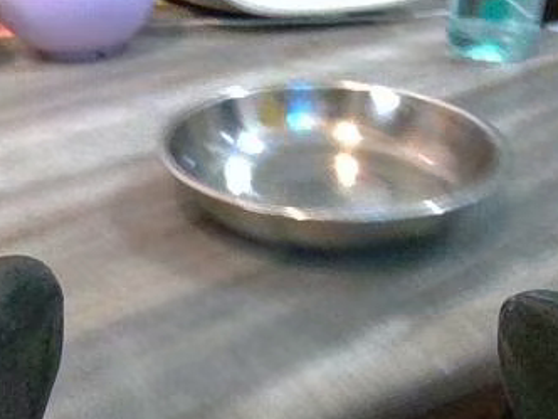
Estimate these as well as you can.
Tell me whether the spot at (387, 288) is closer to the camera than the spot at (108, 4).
yes
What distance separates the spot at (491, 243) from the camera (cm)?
30.8 cm
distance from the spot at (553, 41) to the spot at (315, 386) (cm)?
49.1 cm
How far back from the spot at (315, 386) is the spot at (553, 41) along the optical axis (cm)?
38.7 cm
